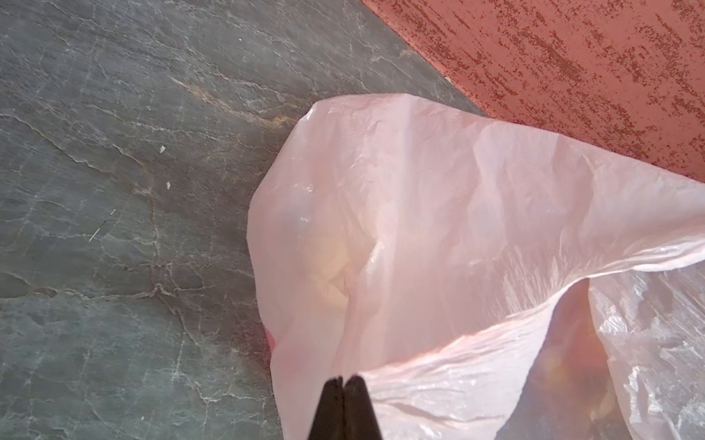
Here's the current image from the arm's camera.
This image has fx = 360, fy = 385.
depth at the point at (156, 347): 9.3 inches
distance from camera to the point at (63, 38): 10.3 inches
more remote of the point at (530, 94) and the point at (276, 420): the point at (530, 94)
the point at (136, 8) z-depth: 11.9 inches
the point at (276, 420) to the point at (277, 51) straight line: 12.9 inches
estimated 3D distance, the point at (530, 94) to the point at (136, 8): 22.4 inches
